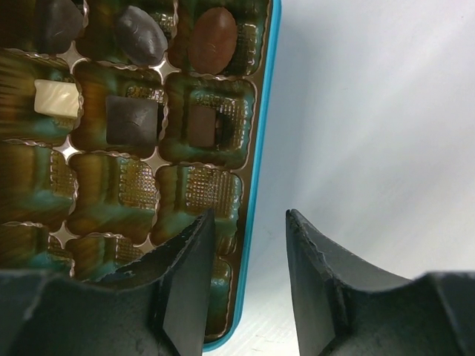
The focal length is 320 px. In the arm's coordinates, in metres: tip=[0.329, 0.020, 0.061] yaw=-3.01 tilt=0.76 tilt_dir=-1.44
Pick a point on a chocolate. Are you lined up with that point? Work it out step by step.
Chocolate: at (214, 35)
Going straight down, the gripper lands at: (249, 215)
Error right in the picture ≈ -0.019 m
Error up in the picture ≈ 0.088 m
Picture right, in the arm's axes = (cos(yaw), sin(yaw)) = (cos(-3.01), sin(-3.01)) = (-0.991, -0.131)
Picture up, in the arm's axes = (-sin(yaw), cos(yaw)) = (0.131, -0.991)
Move = error right × picture right + error up × picture up = -0.019 × (-0.991, -0.131) + 0.088 × (0.131, -0.991) = (0.030, -0.085) m
New position = tip + move = (0.329, 0.020) + (0.030, -0.085) = (0.359, -0.065) m
Distance to move = √(0.030² + (-0.085)²) = 0.090 m
Lined up (within 0.02 m)? 0.090 ≥ 0.02, so no
